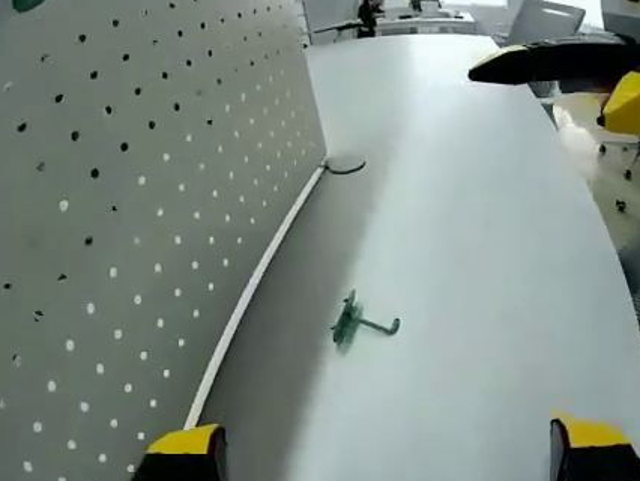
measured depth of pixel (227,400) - 0.221 m
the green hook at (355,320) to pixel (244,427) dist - 0.120 m
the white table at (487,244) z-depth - 0.266 m
